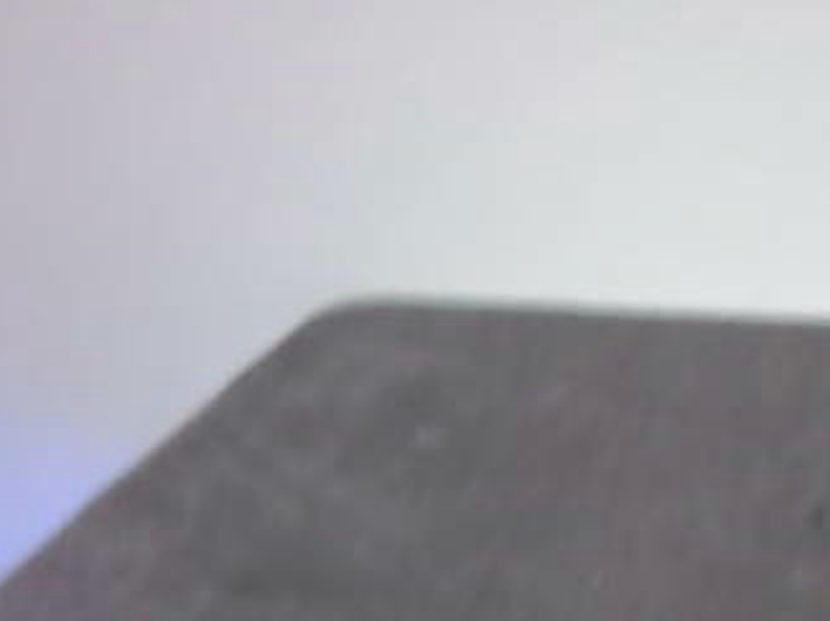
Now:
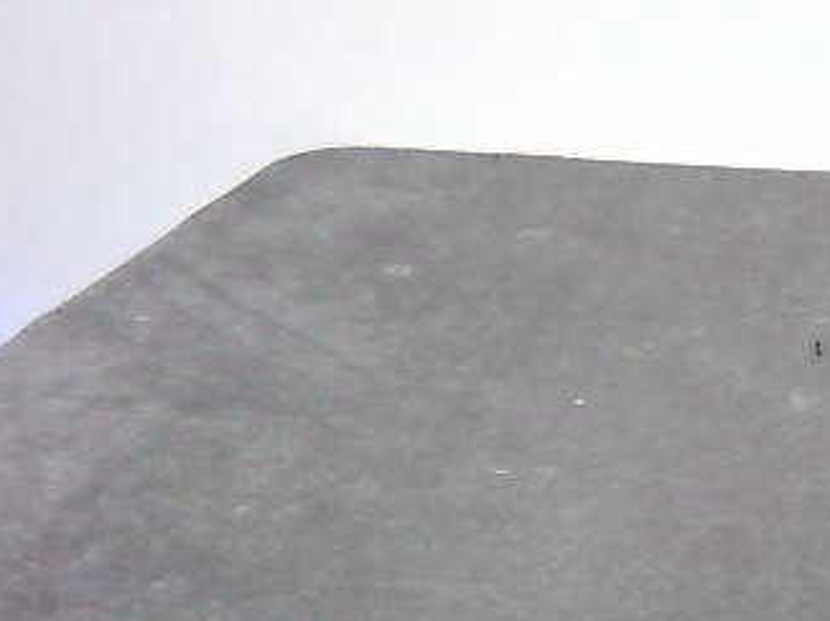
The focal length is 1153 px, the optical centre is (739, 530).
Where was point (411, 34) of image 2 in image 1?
[439, 198]
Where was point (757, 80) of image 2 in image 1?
[762, 238]
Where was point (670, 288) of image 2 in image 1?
[681, 454]
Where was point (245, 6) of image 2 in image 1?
[285, 173]
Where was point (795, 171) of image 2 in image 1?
[798, 320]
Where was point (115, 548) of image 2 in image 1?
out of view
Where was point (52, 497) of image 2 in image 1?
out of view
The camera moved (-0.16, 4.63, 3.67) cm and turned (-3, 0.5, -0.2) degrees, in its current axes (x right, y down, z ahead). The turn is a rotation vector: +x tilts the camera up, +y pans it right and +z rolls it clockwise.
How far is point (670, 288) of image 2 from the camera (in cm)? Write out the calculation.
In image 1: (681, 454)
Lens distortion: small
With the camera's turn undone = (681, 454) rotated by (3, -0.5, 0.2) degrees = (671, 393)
Parallax in y = 393 − 288 = 105 px
Pixels from centre = 393 − 530 = -137 px
Depth = (focal length × move down − pixels from centre × move ahead) ÷ parallax = (1153 × 4.63 − (-137) × 3.67) ÷ 105 = (5338.39 − (-502.79)) ÷ 105 = 5841.18 ÷ 105 = 55.6 cm
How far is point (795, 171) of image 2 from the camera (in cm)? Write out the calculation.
In image 1: (798, 320)
Lens distortion: small
With the camera's turn undone = (798, 320) rotated by (3, -0.5, 0.2) degrees = (789, 257)
Parallax in y = 257 − 171 = 86 px
Pixels from centre = 257 − 530 = -273 px
Depth = (focal length × move down − pixels from centre × move ahead) ÷ parallax = (1153 × 4.63 − (-273) × 3.67) ÷ 86 = (5338.39 − (-1001.91)) ÷ 86 = 6340.3 ÷ 86 = 73.7 cm
